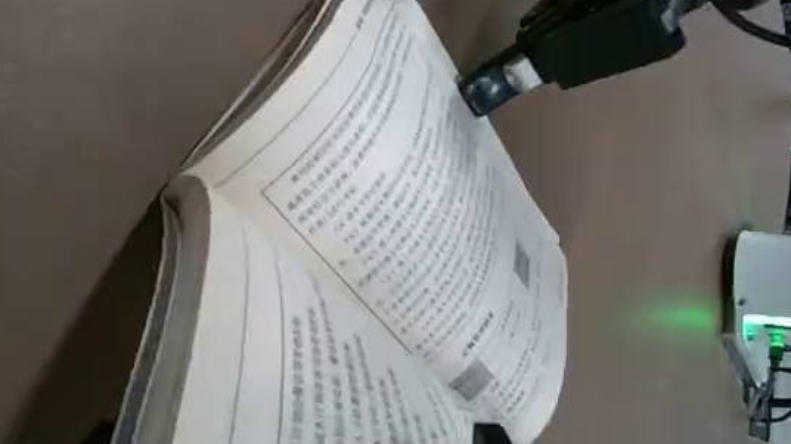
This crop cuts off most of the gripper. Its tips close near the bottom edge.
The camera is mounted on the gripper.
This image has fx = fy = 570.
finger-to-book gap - 8 cm.
